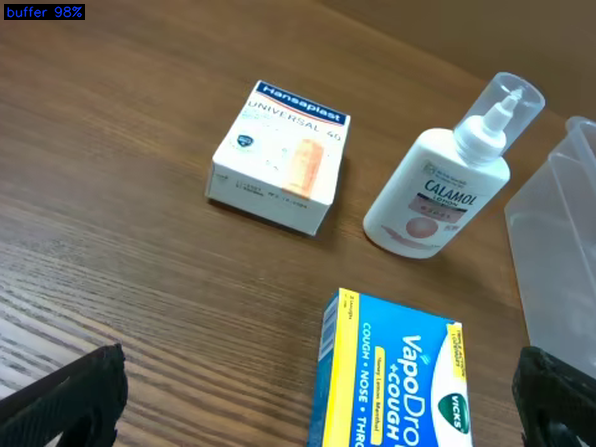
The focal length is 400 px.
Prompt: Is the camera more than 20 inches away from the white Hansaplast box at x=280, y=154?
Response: Nope.

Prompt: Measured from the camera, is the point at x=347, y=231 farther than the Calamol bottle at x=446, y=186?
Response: Yep.

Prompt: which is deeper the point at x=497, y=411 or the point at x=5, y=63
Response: The point at x=5, y=63.

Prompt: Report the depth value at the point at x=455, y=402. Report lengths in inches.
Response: Approx. 7.9 inches.

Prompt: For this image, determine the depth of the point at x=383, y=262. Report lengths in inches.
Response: Approx. 11.4 inches.

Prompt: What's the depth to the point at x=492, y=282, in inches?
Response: Approx. 12.2 inches.

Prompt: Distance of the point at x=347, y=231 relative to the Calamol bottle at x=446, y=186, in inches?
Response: Approx. 3.4 inches.

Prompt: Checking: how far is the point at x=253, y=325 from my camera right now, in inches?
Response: Approx. 9.2 inches.

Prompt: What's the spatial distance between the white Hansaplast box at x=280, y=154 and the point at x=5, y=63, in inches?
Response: Approx. 8.6 inches.

